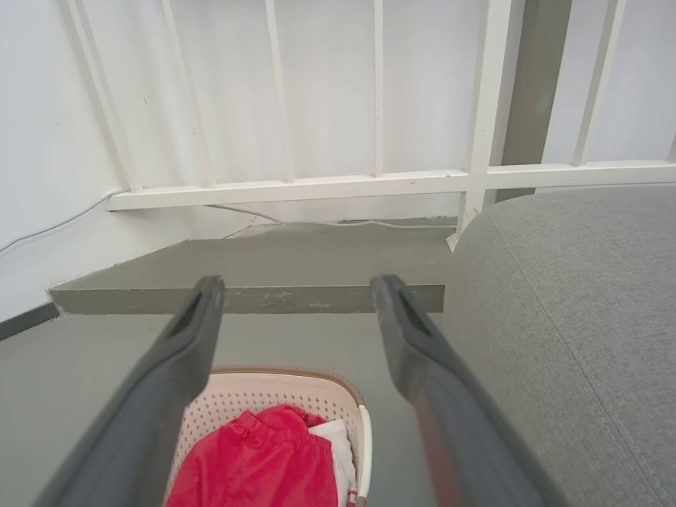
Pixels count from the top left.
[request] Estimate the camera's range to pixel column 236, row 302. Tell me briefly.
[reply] About 33.0 in from the camera.
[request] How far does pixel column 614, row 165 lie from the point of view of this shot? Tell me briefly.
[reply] Close to 32.3 in.
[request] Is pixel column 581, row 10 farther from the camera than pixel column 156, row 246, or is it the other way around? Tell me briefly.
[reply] The farther one is pixel column 156, row 246.
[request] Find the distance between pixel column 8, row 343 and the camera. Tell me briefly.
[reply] I'd say 31.3 in.
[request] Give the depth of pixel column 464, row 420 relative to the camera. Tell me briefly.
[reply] Close to 2.8 in.
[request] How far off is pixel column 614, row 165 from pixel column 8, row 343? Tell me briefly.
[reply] Best guess: 54.7 in.
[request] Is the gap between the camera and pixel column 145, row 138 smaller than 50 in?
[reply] Yes.
